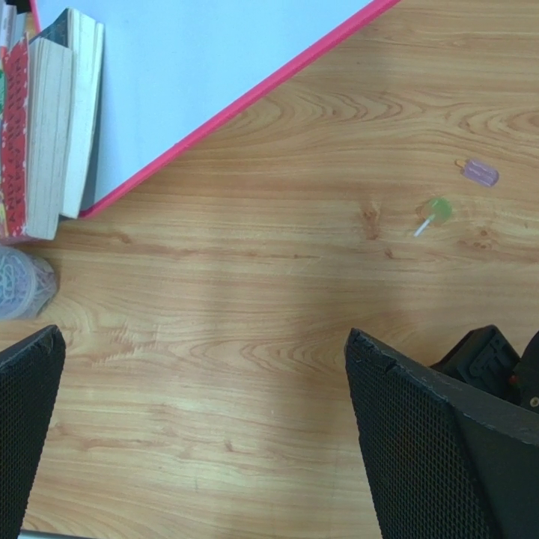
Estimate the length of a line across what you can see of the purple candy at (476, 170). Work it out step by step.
Actual span ≈ 3.0 cm
Endpoints: (464, 164), (497, 180)
Span in pixels = √((497 - 464)² + (180 - 164)²) = 37 px
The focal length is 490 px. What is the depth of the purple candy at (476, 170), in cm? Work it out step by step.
Distance = focal length × actual span / span in pixels = 490 × 3.0 / 37 = 39.7 cm
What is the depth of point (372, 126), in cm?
41.5
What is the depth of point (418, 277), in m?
0.402
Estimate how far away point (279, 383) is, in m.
0.407
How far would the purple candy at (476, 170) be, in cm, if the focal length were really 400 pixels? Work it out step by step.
Distance = focal length × actual span / span in pixels = 400 × 3.0 / 37 = 32.4 cm
